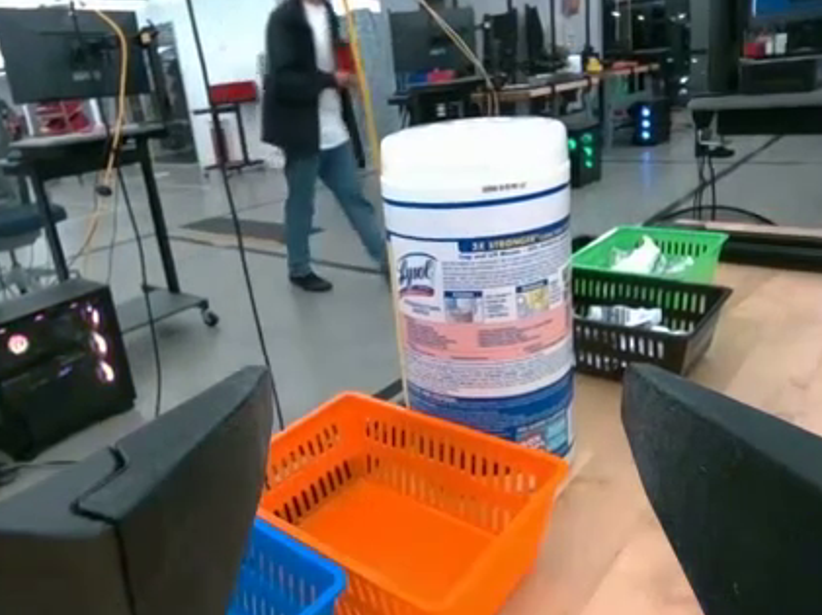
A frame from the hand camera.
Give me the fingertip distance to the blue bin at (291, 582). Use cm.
20.4
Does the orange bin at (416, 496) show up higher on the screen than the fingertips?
no
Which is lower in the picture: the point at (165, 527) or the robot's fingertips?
the point at (165, 527)
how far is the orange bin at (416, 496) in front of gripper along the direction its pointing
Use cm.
21.2
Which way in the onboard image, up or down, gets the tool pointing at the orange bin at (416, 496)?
down
